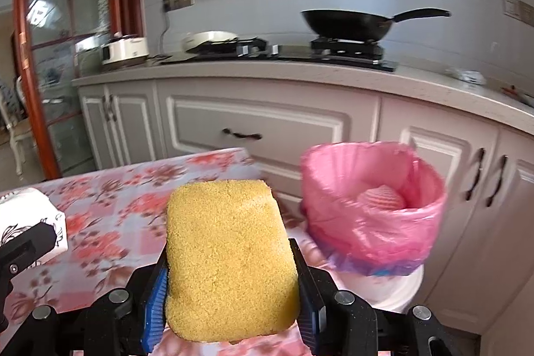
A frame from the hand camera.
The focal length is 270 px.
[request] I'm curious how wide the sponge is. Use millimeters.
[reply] The span of the sponge from edge to edge is 47 mm.
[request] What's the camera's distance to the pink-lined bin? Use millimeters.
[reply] The image puts the pink-lined bin at a depth of 278 mm.
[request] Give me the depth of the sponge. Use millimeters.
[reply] The image puts the sponge at a depth of 95 mm.
